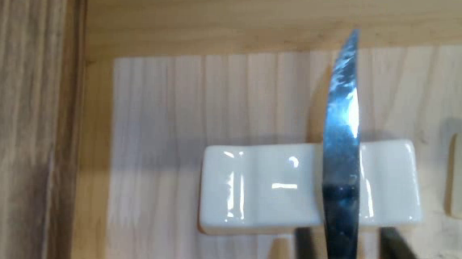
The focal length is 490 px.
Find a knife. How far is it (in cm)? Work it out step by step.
Pixel: (342, 140)
Edge pixels: (322, 177), (359, 177)
Apparent size = 359 − 322 = 37 px
Physical size ≈ 1.7 cm
Depth = focal length × physical size / apparent size = 490 × 1.7 / 37 = 22.5 cm
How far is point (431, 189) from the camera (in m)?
0.249
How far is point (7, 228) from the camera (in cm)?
14.7
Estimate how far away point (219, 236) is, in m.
0.252
